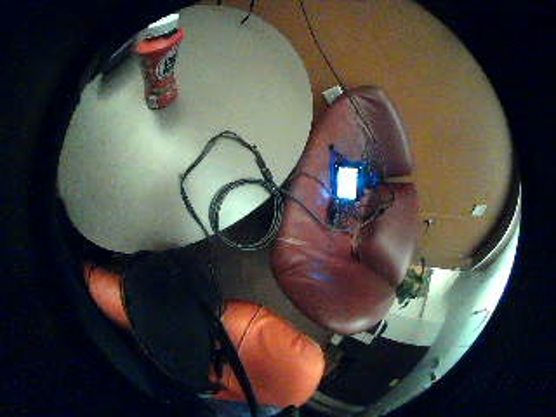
Prompt: What's the depth of pixel (275, 106) in this frame?
Response: 305 mm

Prompt: Which is farther out, pixel (355, 125) or pixel (308, 167)?
Response: Pixel (355, 125)

Prompt: Estimate depth: pixel (372, 264).
Response: 537 mm

Prompt: Farther one, pixel (291, 190) or pixel (261, 315)?
Response: Pixel (291, 190)

Prompt: How far does the camera sit from pixel (304, 113)?
Response: 370 mm

Prompt: Next, the distance between pixel (372, 264) and pixel (308, 167).
Response: 595 mm

